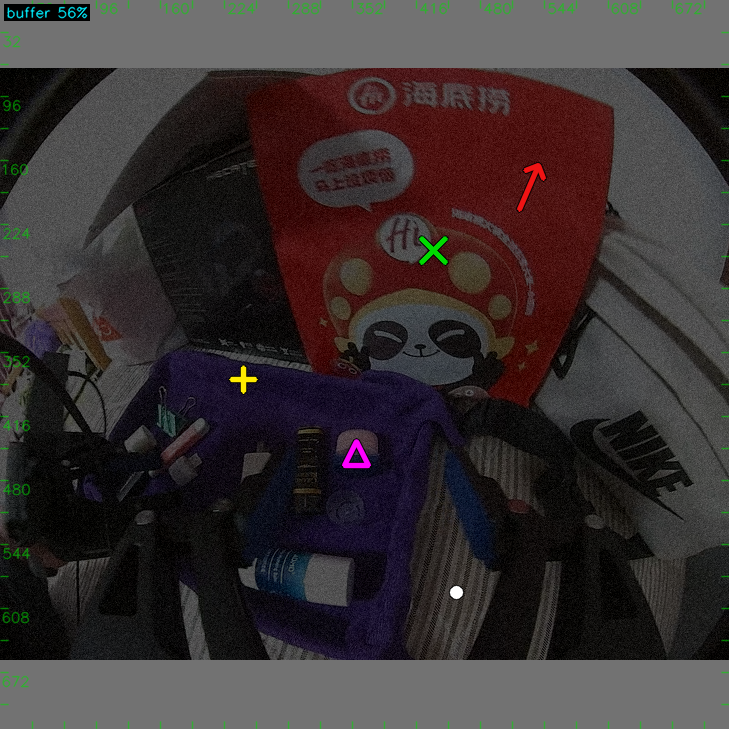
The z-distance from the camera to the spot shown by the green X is 0.163 m.
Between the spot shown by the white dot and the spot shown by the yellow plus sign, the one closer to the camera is the spot shown by the white dot.
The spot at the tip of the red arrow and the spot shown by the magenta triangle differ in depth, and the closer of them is the spot at the tip of the red arrow.
